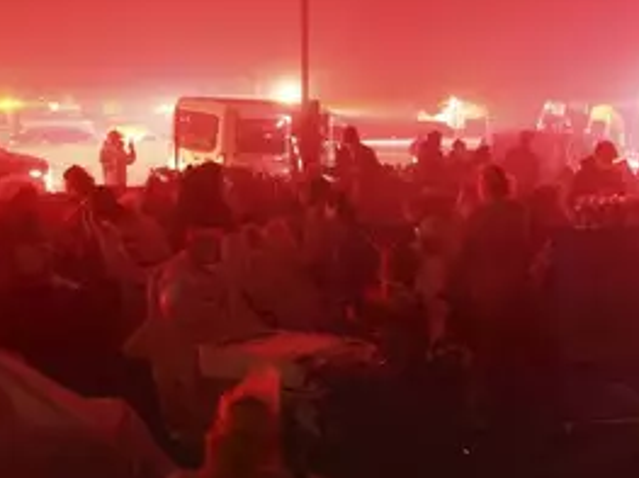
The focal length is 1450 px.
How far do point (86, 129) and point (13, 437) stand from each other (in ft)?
105

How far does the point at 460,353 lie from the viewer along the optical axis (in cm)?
931

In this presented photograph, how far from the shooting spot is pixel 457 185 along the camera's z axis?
1593 centimetres

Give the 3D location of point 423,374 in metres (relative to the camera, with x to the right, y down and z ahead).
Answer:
(0.67, 0.87, 9.20)

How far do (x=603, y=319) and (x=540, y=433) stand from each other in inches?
38.8

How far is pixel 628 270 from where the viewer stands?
8901mm

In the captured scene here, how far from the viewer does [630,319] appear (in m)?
8.87

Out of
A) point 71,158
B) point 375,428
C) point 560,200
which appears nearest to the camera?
point 375,428

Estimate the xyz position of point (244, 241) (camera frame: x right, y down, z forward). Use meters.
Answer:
(-0.49, 0.02, 9.53)

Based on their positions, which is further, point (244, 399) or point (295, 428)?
point (295, 428)

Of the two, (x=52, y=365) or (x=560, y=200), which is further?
(x=560, y=200)

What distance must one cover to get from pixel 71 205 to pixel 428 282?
5321mm

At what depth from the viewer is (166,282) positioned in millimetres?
8420

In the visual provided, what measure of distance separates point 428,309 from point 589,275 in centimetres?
116

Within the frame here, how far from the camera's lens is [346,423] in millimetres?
8103

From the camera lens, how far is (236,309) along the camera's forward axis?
28.8ft

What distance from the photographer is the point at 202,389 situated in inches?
323

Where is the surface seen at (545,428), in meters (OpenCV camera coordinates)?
(1.48, 1.24, 9.42)

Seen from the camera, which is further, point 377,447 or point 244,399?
point 377,447

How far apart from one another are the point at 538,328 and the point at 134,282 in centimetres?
283

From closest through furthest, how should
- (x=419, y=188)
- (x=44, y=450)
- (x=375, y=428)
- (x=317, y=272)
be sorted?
1. (x=44, y=450)
2. (x=375, y=428)
3. (x=317, y=272)
4. (x=419, y=188)

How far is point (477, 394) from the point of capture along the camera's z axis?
938cm

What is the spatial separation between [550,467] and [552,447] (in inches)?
20.2
